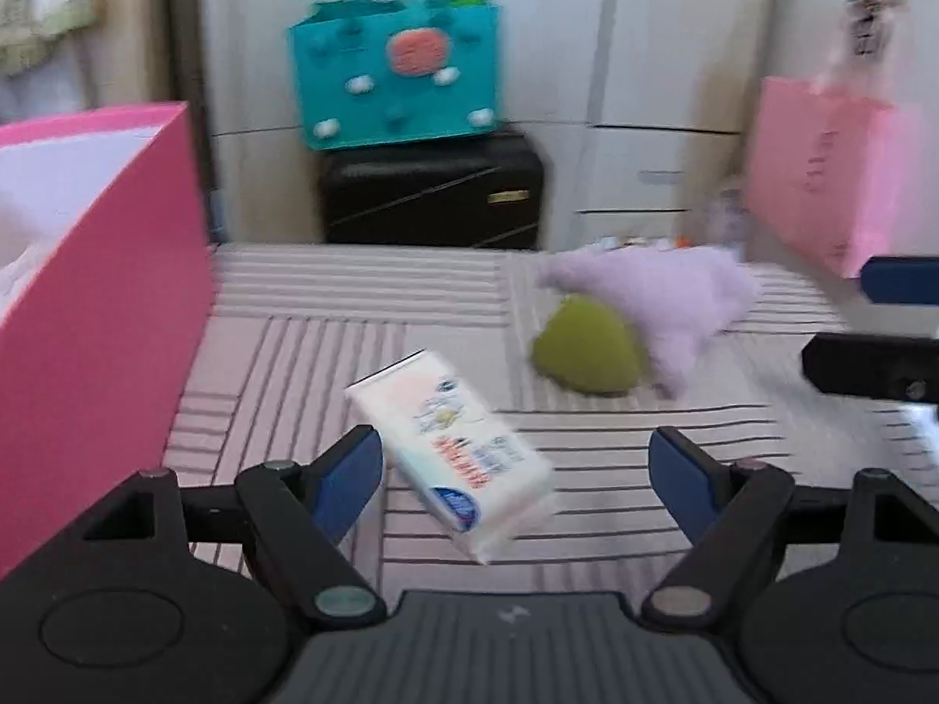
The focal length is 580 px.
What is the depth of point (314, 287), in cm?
30.8
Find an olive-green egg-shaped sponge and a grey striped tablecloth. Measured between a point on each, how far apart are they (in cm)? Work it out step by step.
Olive-green egg-shaped sponge: at (588, 348), depth ≈ 25.3 cm
Grey striped tablecloth: at (291, 366), depth ≈ 25.7 cm
Offset across the image ≈ 13.8 cm
Depth offset = 25.7 − 25.3 = 0.4 cm
Total distance = √(offset across the image² + depth offset²) = √(13.8² + 0.4²) = 13.8 cm
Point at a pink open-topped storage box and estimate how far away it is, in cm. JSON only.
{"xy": [77, 321], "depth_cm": 13.7}
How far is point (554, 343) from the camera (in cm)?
25.6
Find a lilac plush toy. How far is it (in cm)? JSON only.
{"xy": [667, 298], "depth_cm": 28.1}
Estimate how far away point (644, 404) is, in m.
0.260
